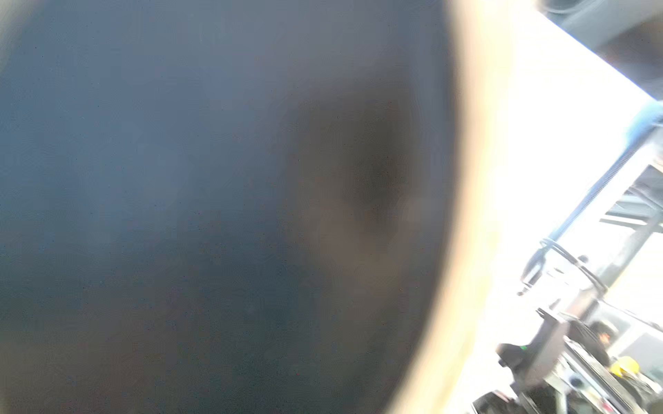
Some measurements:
<question>Depth estimate for the spot at [242, 386], please.</question>
<answer>7.9 cm</answer>
<question>What's the distance to the spot at [249, 379] from the camera position?</question>
<answer>7.5 cm</answer>
<question>Tell me the distance between the spot at [224, 381] and the spot at [242, 386].</question>
<answer>0.9 cm</answer>
<question>How far away from the viewer does the spot at [224, 381] sit?</question>
<answer>7.3 cm</answer>
